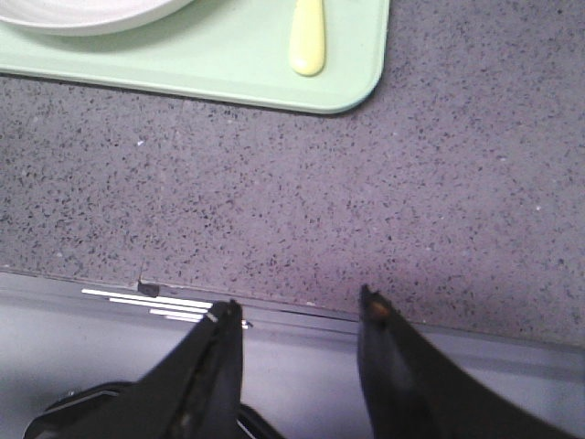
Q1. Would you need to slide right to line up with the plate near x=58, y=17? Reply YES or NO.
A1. NO

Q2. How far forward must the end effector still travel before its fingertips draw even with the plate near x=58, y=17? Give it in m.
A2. 0.229 m

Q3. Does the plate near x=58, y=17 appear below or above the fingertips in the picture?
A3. above

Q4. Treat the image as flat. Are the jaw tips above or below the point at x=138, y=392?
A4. above

